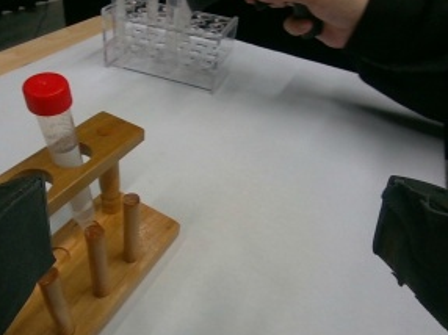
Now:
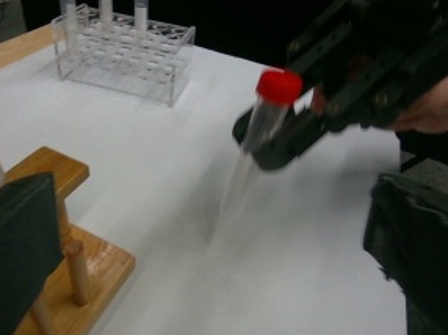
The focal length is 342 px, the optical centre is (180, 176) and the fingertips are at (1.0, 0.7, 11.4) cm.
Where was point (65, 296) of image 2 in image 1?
[115, 253]
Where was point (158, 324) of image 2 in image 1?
[201, 287]
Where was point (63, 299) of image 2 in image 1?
[113, 256]
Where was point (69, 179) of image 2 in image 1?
[127, 139]
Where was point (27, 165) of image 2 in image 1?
[88, 125]
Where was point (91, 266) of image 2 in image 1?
[140, 228]
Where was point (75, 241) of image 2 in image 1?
[133, 194]
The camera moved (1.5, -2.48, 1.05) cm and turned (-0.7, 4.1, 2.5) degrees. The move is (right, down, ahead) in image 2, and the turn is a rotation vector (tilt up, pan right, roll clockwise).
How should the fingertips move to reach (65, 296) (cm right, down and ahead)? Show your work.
Match in image 1: (115, 253)
Lens distortion: small
With the camera's turn undone = (115, 253) rotated by (0.7, -4.1, -2.5) degrees = (93, 253)
Disparity in y = 253 - 296 = -43 px
Pixels from centre = 253 - 176 = 77 px
Depth = (focal length × move down - pixels from centre × move ahead) / disparity = (342 × (-2.48) - 77 × 1.05) / (-43) = (-848.16 - 80.85) / (-43) = -929.01 / (-43) = 21.6 cm
Right of the camera = (x - centre x) × depth / focal length = (65 - 180) × 21.6 / 342 = -7.3 cm
Down from the camera = (y - centre y) × depth / focal length = (296 - 176) × 21.6 / 342 = 7.6 cm
From the fingertips = (right, down, depth) - fingertips = (-7.3, 7.6, 21.6) - (1.0, 0.7, 11.4) = (-8.3, 6.9, 10.2) cm
Between the fingers? no
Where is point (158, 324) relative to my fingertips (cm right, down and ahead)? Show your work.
Match in image 1: (201, 287)
Lens distortion: small
With the camera's turn undone = (201, 287) rotated by (0.7, -4.1, -2.5) degrees = (181, 282)
Disparity in y = 282 - 324 = -42 px
Pixels from centre = 282 - 176 = 106 px
Depth = (focal length × move down - pixels from centre × move ahead) / disparity = (342 × (-2.48) - 106 × 1.05) / (-42) = (-848.16 - 111.3) / (-42) = -959.46 / (-42) = 22.8 cm
Right of the camera = (x - centre x) × depth / focal length = (158 - 180) × 22.8 / 342 = -1.5 cm
Down from the camera = (y - centre y) × depth / focal length = (324 - 176) × 22.8 / 342 = 9.9 cm
From the fingertips = (right, down, depth) - fingertips = (-1.5, 9.9, 22.8) - (1.0, 0.7, 11.4) = (-2.5, 9.2, 11.4) cm
Between the fingers? no
